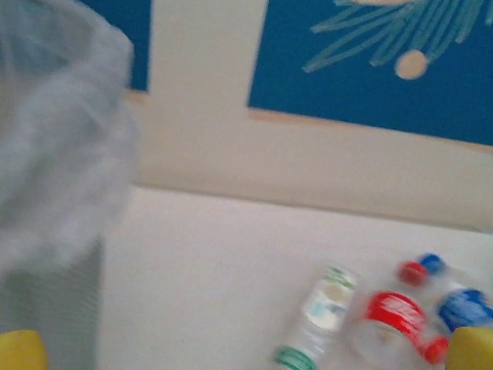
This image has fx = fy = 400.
**Reading the photo right to left like a line of Arabic text, do you come to the red-label bottle located at [391, 318] before or after the photo's centre?**
before

**Which direction, left or right, do you sweep the red-label bottle located at [391, 318] to get it farther from the gripper, as the camera sees it?**
right

**Would you agree or disagree that, from the camera's view, the green-label bottle located at [309, 344] is not on the gripper's right?**
disagree

**Quick one, camera's view: which side of the green-label bottle located at [309, 344] is farther from the gripper, left or right?**
right

